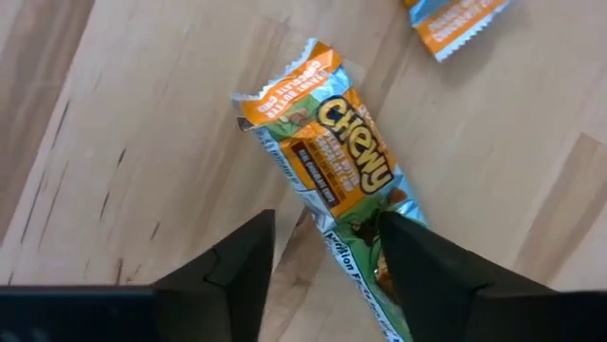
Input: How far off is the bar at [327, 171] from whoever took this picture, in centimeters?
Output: about 9.6 cm
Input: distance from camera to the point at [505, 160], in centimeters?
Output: about 12.5 cm
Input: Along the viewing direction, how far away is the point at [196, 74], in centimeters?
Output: about 10.2 cm
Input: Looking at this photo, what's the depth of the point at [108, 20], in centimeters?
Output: about 9.6 cm
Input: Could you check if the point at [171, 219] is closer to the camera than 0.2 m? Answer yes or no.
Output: yes
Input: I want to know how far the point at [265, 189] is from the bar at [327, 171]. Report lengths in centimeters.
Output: about 2.8 cm
